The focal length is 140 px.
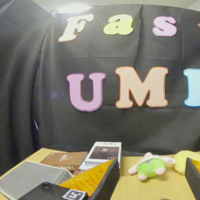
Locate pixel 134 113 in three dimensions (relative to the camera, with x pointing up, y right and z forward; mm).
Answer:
(-114, 245, 981)

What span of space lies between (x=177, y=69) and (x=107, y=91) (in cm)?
54.6

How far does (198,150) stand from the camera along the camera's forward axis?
2.604 ft

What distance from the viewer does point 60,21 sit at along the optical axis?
1165mm

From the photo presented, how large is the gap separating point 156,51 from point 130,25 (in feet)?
1.13

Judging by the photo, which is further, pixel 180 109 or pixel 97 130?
pixel 97 130

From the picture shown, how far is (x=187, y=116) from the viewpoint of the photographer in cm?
82.6

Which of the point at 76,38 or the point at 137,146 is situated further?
the point at 76,38

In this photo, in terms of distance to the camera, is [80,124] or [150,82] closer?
[150,82]

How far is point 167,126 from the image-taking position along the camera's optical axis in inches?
34.86

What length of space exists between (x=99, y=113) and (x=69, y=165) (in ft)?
1.73

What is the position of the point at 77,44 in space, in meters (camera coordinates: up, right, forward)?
(0.529, -0.230, 1.096)

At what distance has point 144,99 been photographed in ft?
3.10

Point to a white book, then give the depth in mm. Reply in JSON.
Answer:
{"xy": [103, 154], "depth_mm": 683}

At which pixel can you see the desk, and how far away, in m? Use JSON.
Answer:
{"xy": [139, 199], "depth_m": 0.405}

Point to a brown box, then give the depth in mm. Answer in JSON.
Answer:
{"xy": [64, 159], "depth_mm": 737}

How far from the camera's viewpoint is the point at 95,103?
1069 mm

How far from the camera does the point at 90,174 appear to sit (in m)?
0.11

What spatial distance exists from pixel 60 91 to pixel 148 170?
93.5 centimetres

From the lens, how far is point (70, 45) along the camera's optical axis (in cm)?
111.7
